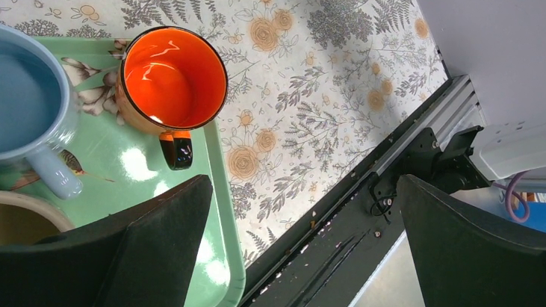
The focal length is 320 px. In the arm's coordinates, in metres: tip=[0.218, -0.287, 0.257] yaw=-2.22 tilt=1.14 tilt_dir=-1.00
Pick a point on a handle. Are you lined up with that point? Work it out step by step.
Handle: pixel (175, 143)
Spot straight below the gripper: (174, 181)
Error right in the image ≈ -0.020 m
Error up in the image ≈ 0.033 m
Image right, in the arm's axes = (cos(yaw), sin(yaw)) = (cos(-2.22), sin(-2.22)) = (-0.605, -0.797)
Image up, in the arm's axes = (-sin(yaw), cos(yaw)) = (0.797, -0.605)
Move = error right · image right + error up · image up = -0.020 · (-0.605, -0.797) + 0.033 · (0.797, -0.605) = (0.038, -0.004) m
New position = tip + move = (0.218, -0.287) + (0.038, -0.004) = (0.256, -0.291) m
Length of the move = √(0.038² + (-0.004)²) = 0.038 m
Lined up (within 0.02 m)? 0.038 ≥ 0.02, so no
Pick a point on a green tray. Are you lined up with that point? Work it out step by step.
Green tray: pixel (112, 155)
Spot straight below the gripper: (174, 181)
Error right in the image ≈ -0.059 m
Error up in the image ≈ 0.025 m
Image right, in the arm's axes = (cos(yaw), sin(yaw)) = (cos(-2.22), sin(-2.22)) = (-0.605, -0.797)
Image up, in the arm's axes = (-sin(yaw), cos(yaw)) = (0.797, -0.605)
Move = error right · image right + error up · image up = -0.059 · (-0.605, -0.797) + 0.025 · (0.797, -0.605) = (0.056, 0.032) m
New position = tip + move = (0.218, -0.287) + (0.056, 0.032) = (0.274, -0.255) m
Length of the move = √(0.056² + 0.032²) = 0.064 m
Lined up (within 0.02 m)? 0.064 ≥ 0.02, so no
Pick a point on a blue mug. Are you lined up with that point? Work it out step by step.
Blue mug: pixel (35, 107)
Spot straight below the gripper: (174, 181)
Error right in the image ≈ -0.120 m
Error up in the image ≈ 0.062 m
Image right, in the arm's axes = (cos(yaw), sin(yaw)) = (cos(-2.22), sin(-2.22)) = (-0.605, -0.797)
Image up, in the arm's axes = (-sin(yaw), cos(yaw)) = (0.797, -0.605)
Move = error right · image right + error up · image up = -0.120 · (-0.605, -0.797) + 0.062 · (0.797, -0.605) = (0.122, 0.058) m
New position = tip + move = (0.218, -0.287) + (0.122, 0.058) = (0.340, -0.229) m
Length of the move = √(0.122² + 0.058²) = 0.135 m
Lined up (within 0.02 m)? 0.135 ≥ 0.02, so no
